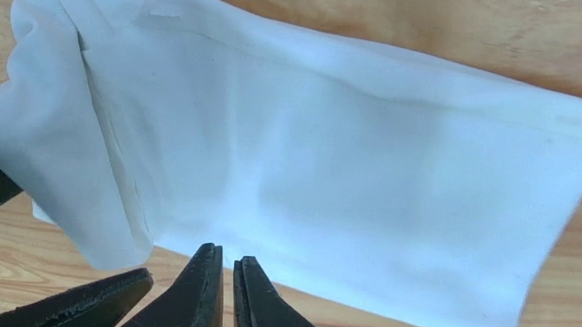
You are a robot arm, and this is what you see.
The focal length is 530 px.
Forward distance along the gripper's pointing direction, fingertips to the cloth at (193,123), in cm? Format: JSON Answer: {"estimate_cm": 4}
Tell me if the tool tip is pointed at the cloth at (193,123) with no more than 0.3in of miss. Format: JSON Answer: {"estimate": false}
